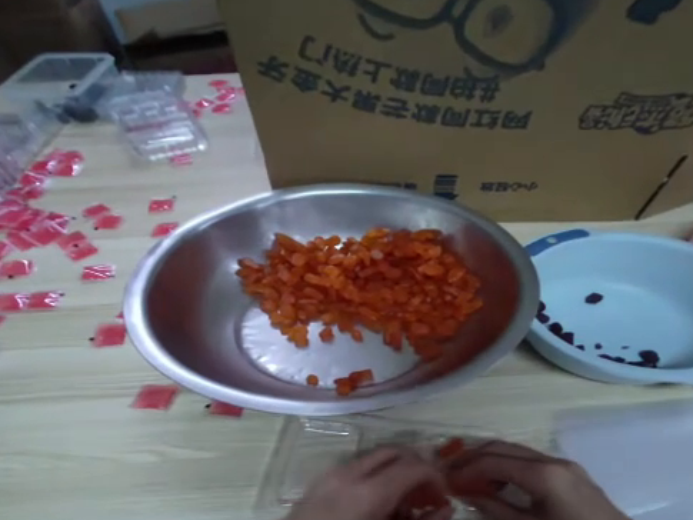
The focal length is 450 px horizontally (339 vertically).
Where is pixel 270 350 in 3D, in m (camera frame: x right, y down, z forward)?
(-0.081, 0.126, 0.467)

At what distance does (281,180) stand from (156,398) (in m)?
0.36

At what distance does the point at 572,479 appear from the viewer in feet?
0.78

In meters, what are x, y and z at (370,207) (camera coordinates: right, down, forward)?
(0.026, -0.071, 0.534)

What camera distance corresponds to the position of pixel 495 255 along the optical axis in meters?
0.46

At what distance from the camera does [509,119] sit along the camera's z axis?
20.44 inches

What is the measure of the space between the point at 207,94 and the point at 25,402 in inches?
33.85

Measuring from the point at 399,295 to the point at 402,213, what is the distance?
0.13 m

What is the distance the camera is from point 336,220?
0.54 m

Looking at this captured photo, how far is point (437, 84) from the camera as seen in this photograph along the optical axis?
49.8 cm

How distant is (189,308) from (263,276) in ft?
0.41

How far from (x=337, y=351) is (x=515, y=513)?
26.3 centimetres

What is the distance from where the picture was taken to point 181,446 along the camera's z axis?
0.38 m

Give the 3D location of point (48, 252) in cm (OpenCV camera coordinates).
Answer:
(-40.0, -0.7, 64.5)

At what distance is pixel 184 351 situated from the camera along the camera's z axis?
39.9 cm

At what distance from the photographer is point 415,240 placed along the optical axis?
0.52 m

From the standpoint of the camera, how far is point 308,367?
44.6 centimetres

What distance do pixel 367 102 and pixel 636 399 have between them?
46.4 centimetres
